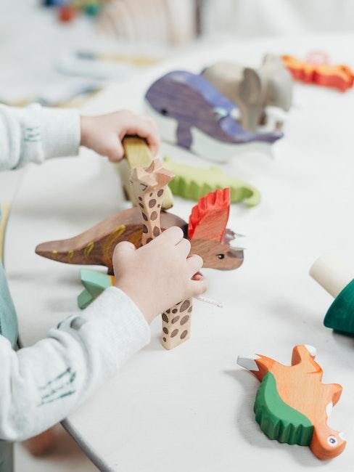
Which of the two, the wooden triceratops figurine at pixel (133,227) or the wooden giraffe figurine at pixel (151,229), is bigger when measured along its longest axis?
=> The wooden triceratops figurine.
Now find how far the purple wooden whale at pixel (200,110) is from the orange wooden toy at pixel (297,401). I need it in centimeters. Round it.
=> 42 centimetres.
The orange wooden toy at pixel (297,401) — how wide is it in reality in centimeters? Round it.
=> 7 centimetres.
